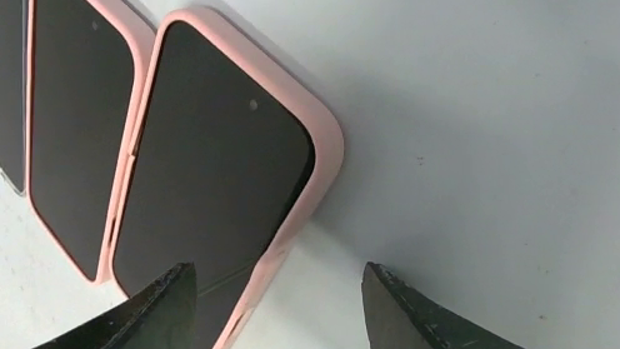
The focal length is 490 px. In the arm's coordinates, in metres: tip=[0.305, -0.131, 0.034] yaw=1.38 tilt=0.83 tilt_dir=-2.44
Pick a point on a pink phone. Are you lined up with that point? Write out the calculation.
Pink phone: at (90, 46)
Where the gripper would land if lowered vertically: (318, 252)
Error right in the image ≈ -0.101 m
Error up in the image ≈ 0.062 m
Image right, in the arm's axes = (cos(yaw), sin(yaw)) = (cos(1.38), sin(1.38)) = (0.190, 0.982)
Image up, in the arm's axes = (-sin(yaw), cos(yaw)) = (-0.982, 0.190)
Move = error right · image right + error up · image up = -0.101 · (0.190, 0.982) + 0.062 · (-0.982, 0.190) = (-0.080, -0.087) m
Target = tip + move = (0.305, -0.131) + (-0.080, -0.087) = (0.225, -0.218) m
Distance to move = √((-0.080)² + (-0.087)²) = 0.118 m
Lined up (within 0.02 m)? 0.118 ≥ 0.02, so no
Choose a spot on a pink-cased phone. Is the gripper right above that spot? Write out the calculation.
Pink-cased phone: at (111, 9)
Where the gripper would land if lowered vertically: (318, 252)
Error right in the image ≈ -0.083 m
Error up in the image ≈ 0.076 m
Image right, in the arm's axes = (cos(yaw), sin(yaw)) = (cos(1.38), sin(1.38)) = (0.190, 0.982)
Image up, in the arm's axes = (-sin(yaw), cos(yaw)) = (-0.982, 0.190)
Move = error right · image right + error up · image up = -0.083 · (0.190, 0.982) + 0.076 · (-0.982, 0.190) = (-0.090, -0.067) m
Target = tip + move = (0.305, -0.131) + (-0.090, -0.067) = (0.215, -0.198) m
Distance to move = √((-0.090)² + (-0.067)²) = 0.112 m
Lined up (within 0.02 m)? 0.112 ≥ 0.02, so no
